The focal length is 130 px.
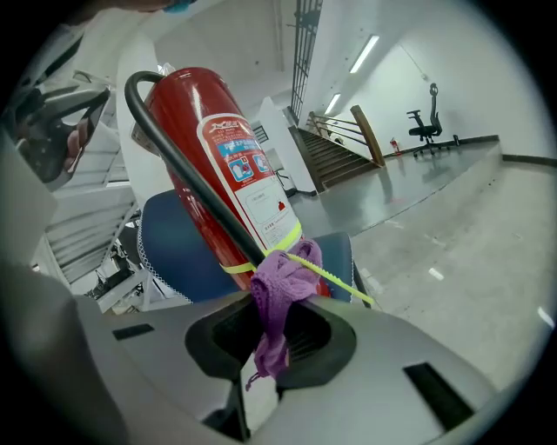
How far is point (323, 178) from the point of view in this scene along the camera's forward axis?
235.9cm

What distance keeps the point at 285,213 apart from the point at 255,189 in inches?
1.63

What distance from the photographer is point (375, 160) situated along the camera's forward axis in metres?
1.92

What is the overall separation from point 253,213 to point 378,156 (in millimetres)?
2788

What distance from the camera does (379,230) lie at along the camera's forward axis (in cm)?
50.6

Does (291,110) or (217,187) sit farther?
(291,110)

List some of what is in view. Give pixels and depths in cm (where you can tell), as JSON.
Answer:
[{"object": "cloth", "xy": [283, 282]}, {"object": "extinguisher", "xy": [231, 166], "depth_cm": 11.0}]

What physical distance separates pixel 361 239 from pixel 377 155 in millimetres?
2329

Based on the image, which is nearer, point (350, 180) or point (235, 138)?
point (235, 138)

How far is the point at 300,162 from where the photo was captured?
2240 mm

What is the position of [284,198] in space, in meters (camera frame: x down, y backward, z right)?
(-0.028, -0.146, 0.009)

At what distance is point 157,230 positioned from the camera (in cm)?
28.8

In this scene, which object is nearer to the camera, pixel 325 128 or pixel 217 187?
pixel 217 187

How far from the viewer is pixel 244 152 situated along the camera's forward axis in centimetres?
11.6

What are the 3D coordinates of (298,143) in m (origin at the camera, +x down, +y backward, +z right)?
(-1.312, -1.947, 0.361)

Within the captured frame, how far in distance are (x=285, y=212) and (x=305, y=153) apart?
2218 mm

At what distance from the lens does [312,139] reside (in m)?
3.80

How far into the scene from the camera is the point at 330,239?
38.0 cm
